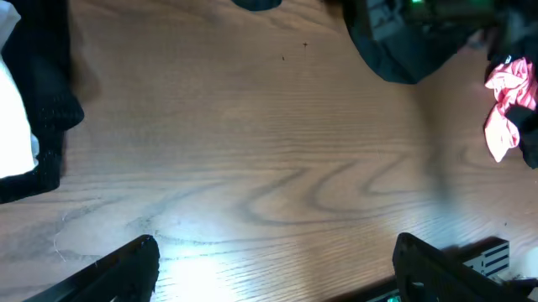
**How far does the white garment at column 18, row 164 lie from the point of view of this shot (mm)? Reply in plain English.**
The white garment at column 18, row 164 is at a depth of 182 mm.

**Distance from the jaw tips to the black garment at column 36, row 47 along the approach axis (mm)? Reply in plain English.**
For the fingertips to be even with the black garment at column 36, row 47, the arm must advance 134 mm.

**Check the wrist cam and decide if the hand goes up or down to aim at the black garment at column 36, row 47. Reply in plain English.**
For the jaws to point directly at the black garment at column 36, row 47, the camera frame direction is up.

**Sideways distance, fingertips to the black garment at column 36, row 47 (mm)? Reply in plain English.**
To line the gripper up with the black garment at column 36, row 47, it needs to move 167 mm left.

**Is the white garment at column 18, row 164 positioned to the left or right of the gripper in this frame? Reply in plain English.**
To reach the white garment at column 18, row 164, the hand has to go left.

